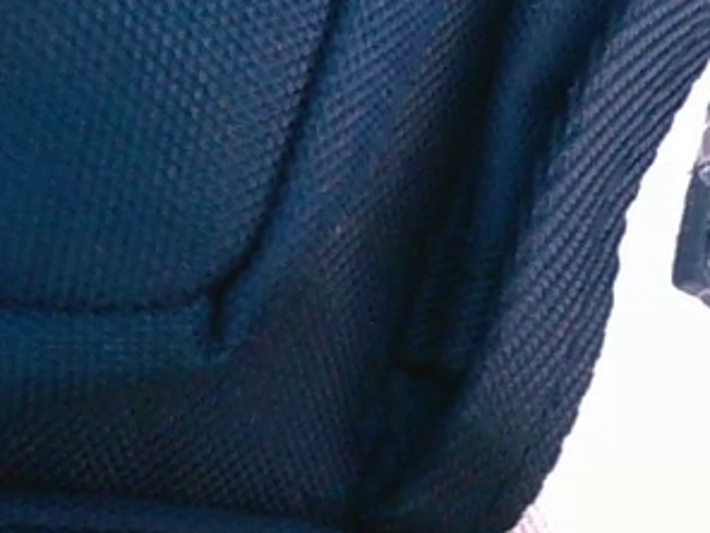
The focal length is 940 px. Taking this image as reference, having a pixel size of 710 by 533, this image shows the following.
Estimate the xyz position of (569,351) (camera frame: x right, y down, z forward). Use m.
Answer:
(0.019, 0.007, 0.080)

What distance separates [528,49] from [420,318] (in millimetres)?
25

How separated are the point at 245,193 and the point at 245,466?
23mm

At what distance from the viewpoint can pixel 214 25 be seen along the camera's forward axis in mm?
72

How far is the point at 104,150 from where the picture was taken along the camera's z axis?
0.070 metres

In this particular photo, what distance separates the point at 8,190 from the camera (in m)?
0.068

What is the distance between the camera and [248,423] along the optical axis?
0.259 feet

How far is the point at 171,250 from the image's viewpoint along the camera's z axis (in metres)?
0.073

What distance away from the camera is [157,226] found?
0.238 ft

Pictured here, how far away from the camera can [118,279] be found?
72 millimetres

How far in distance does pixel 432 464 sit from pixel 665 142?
0.116 feet

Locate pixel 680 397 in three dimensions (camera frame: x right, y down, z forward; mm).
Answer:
(31, 13, 88)

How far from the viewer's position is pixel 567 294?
7.9cm

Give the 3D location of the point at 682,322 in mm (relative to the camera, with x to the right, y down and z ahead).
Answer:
(31, 5, 87)

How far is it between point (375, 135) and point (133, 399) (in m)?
0.030

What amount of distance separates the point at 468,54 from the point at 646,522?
1.89 inches

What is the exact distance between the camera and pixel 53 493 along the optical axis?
0.074m

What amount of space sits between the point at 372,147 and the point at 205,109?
15 mm
